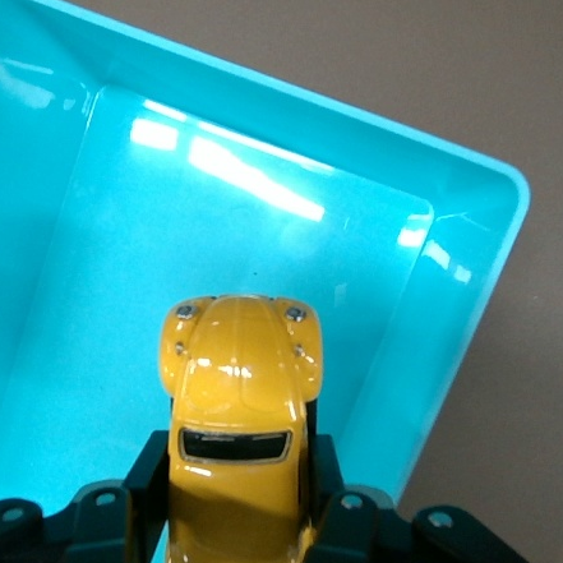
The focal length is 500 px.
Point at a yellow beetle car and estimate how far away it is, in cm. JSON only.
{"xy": [240, 356], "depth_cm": 13.6}
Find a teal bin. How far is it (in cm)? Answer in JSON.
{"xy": [128, 174], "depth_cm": 31.0}
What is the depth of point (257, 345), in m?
0.14
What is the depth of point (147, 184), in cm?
31.0
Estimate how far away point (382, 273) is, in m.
0.31
